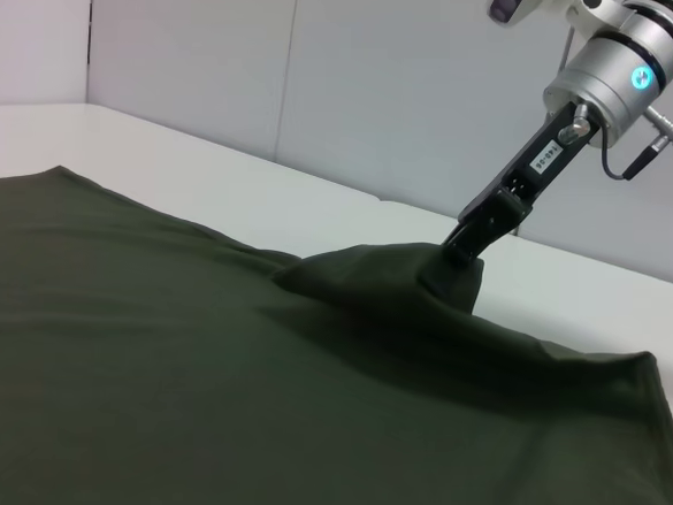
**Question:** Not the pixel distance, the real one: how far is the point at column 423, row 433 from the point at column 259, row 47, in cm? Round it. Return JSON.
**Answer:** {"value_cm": 75}

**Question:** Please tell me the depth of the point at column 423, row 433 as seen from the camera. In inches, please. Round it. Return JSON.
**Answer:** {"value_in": 17}

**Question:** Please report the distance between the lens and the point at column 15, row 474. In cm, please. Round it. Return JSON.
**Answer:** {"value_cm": 33}

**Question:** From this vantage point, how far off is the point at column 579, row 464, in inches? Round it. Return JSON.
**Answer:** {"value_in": 16}

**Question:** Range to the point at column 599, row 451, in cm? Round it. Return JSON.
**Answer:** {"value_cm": 43}

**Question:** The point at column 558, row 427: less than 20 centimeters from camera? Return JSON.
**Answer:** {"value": false}

